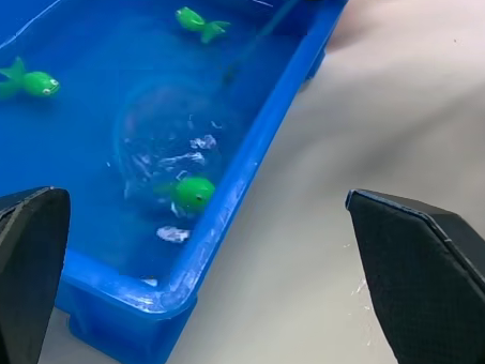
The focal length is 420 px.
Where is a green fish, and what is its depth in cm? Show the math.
Pixel: (188, 17)
Opposite edges: (177, 18), (222, 35)
Size in the image = sqrt((222 - 177)^2 + (35 - 18)^2) = 48 px
Physical size ≈ 3.6 cm
Distance from the camera = focal length * physical size / size in the image = 420 * 3.6 / 48 = 31.5 cm
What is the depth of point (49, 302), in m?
0.08
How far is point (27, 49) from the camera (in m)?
0.27
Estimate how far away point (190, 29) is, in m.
0.31
